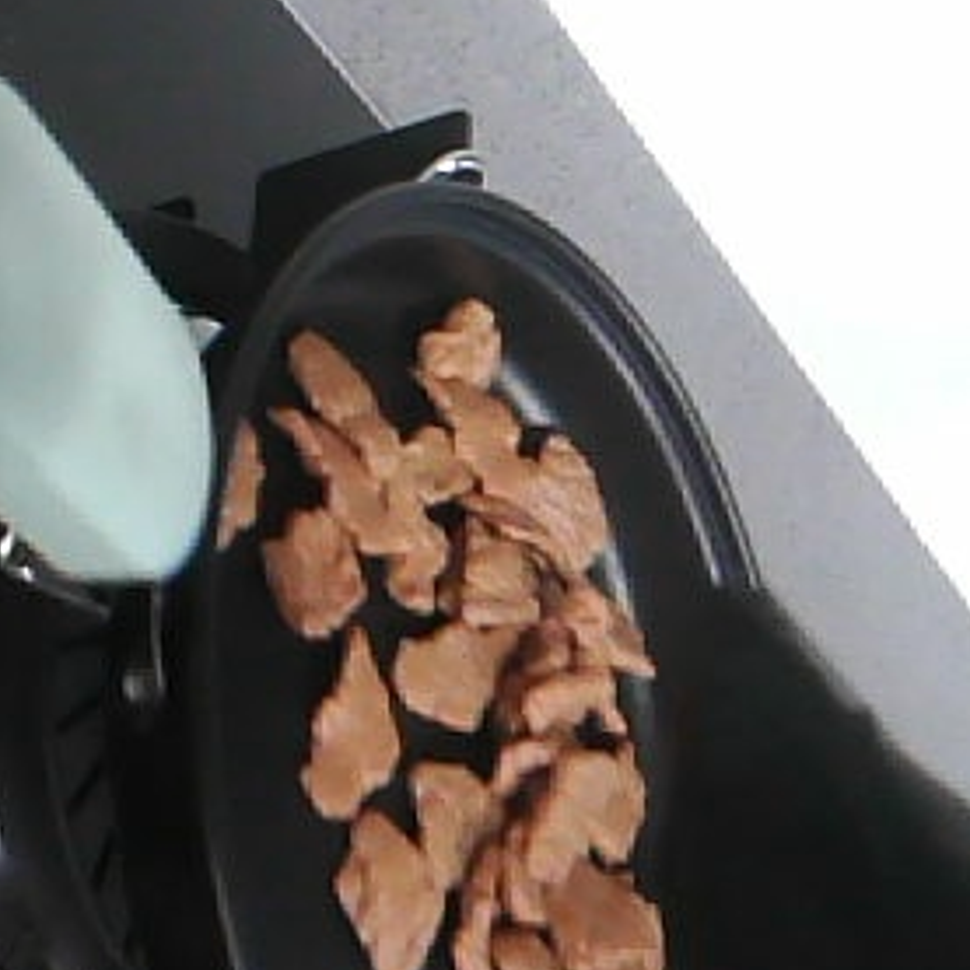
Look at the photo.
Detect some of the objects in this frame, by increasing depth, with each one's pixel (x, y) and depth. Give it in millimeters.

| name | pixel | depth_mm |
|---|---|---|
| brown meat piece | [243, 477] | 246 |
| brown meat piece | [355, 733] | 250 |
| brown meat piece | [313, 572] | 251 |
| brown meat piece | [456, 814] | 265 |
| brown meat piece | [320, 369] | 265 |
| brown meat piece | [449, 677] | 270 |
| brown meat piece | [520, 758] | 270 |
| brown meat piece | [495, 583] | 277 |
| brown meat piece | [593, 800] | 278 |
| brown meat piece | [432, 470] | 282 |
| brown meat piece | [604, 635] | 287 |
| brown meat piece | [485, 432] | 294 |
| brown meat piece | [467, 344] | 294 |

